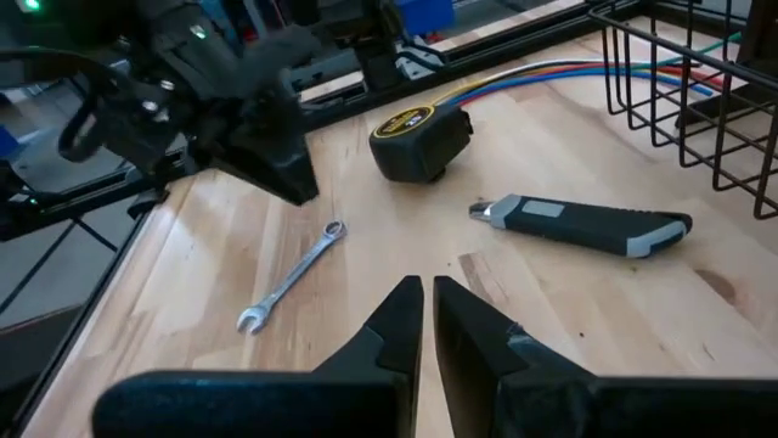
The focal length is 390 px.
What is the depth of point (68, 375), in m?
0.34
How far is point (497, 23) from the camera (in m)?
0.66
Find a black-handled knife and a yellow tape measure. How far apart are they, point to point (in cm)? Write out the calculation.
Black-handled knife: at (588, 225), depth ≈ 26.5 cm
Yellow tape measure: at (418, 139), depth ≈ 34.4 cm
Gap across the image ≈ 13.3 cm
Depth gap = 34.4 − 26.5 = 7.9 cm
Total distance = √(gap across the image² + depth gap²) = √(13.3² + 7.9²) = 15.5 cm
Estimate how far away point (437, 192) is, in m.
0.37
